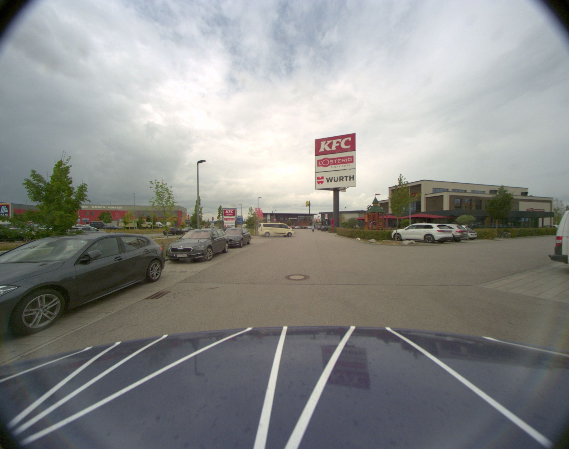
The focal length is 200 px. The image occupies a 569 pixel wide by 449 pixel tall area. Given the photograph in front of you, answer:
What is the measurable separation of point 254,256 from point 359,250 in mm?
7040

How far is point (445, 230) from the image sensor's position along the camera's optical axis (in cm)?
1621

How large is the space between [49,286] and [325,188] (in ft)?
140

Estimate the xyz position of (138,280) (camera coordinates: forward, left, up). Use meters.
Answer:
(5.11, 3.77, -1.36)

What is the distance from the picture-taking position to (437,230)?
53.7 ft

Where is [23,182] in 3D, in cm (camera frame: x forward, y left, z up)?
(836, 1098, 186)

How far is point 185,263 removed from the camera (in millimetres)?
9222

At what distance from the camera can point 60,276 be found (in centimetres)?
340

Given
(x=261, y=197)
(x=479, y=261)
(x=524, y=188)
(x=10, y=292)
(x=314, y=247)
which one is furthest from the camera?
(x=524, y=188)

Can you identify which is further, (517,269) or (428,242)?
(428,242)

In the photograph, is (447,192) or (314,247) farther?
(447,192)

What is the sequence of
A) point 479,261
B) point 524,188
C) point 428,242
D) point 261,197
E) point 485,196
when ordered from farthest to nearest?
1. point 524,188
2. point 485,196
3. point 261,197
4. point 428,242
5. point 479,261

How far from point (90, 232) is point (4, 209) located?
15669 mm

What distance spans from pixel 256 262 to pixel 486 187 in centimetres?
5204

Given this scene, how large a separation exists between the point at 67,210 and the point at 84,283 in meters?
8.02

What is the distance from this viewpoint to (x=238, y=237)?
567 inches

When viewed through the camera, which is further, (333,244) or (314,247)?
(333,244)

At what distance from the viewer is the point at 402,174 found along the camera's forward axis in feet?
56.0

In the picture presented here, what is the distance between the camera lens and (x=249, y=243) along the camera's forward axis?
1732 cm

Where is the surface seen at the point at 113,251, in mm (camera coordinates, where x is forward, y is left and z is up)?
(4592, 3953, -575)

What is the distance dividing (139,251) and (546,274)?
12578 mm

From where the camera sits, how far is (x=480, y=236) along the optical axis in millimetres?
21125

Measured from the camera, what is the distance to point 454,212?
27.0 metres
